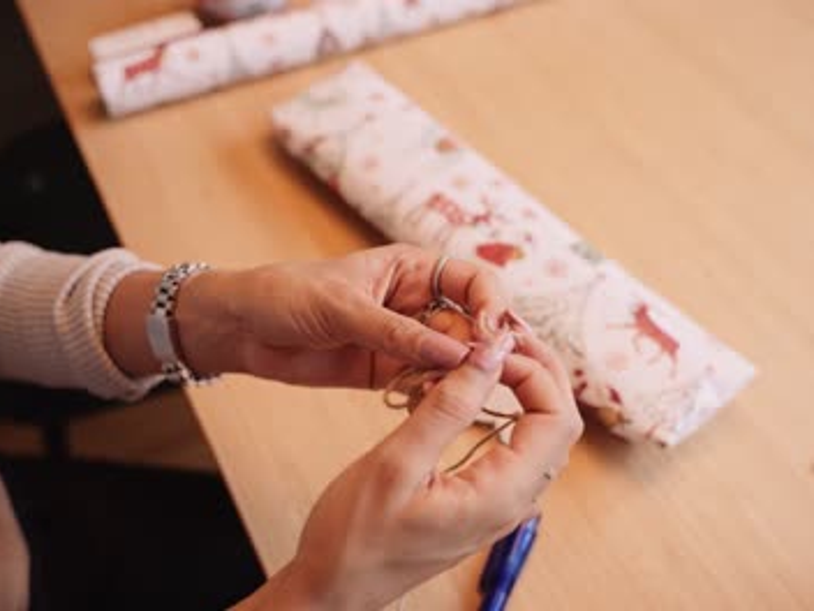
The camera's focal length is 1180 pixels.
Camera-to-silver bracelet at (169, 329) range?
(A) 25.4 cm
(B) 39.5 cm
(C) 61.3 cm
C
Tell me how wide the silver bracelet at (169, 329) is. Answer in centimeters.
1.3 cm.
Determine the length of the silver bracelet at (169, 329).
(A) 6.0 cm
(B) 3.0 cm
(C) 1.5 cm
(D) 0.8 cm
A
